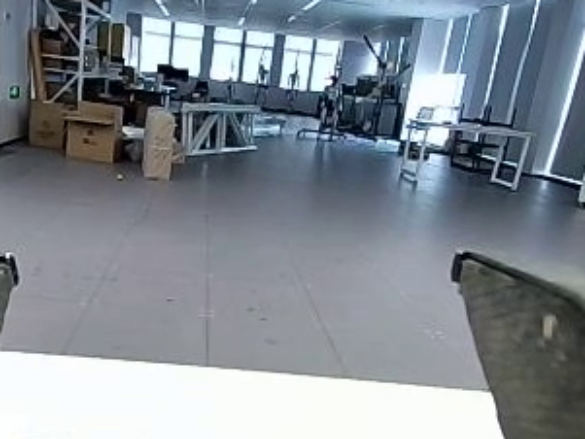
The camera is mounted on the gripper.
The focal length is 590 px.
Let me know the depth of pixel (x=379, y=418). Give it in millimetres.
I'd estimate 407 mm.
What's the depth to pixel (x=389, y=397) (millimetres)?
The depth is 432 mm.
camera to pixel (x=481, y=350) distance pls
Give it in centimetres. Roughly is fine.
Roughly 10 cm.
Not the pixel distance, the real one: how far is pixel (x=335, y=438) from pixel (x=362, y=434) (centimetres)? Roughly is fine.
They're about 2 cm apart.
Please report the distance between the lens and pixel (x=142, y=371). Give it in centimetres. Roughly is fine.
Pixel (x=142, y=371) sits about 41 cm away.
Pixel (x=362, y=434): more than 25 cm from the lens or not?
yes
